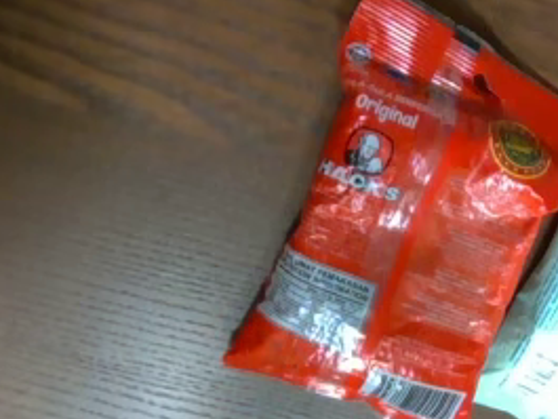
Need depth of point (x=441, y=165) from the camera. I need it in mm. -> Approximately 258 millimeters.
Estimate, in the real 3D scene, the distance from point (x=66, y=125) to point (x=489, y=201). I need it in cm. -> Approximately 17.4 centimeters.
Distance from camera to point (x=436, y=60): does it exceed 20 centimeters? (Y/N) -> Y.
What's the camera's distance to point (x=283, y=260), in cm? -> Approximately 27.4 centimeters.
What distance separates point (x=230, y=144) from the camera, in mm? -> Approximately 294 millimeters.
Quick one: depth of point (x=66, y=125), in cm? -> Approximately 29.6 centimeters.
